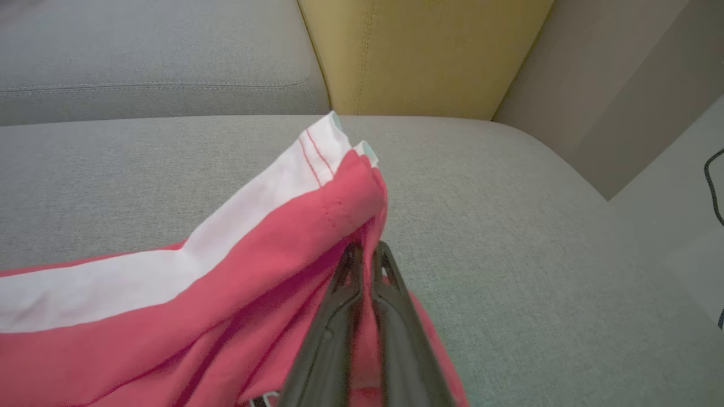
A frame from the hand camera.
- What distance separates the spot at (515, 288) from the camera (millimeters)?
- 217mm
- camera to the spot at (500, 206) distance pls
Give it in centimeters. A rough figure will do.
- 28cm
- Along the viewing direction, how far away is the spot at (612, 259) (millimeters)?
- 254mm
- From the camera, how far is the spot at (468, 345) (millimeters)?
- 183mm
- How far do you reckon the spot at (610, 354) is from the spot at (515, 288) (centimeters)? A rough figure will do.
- 7cm
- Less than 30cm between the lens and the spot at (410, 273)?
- Yes
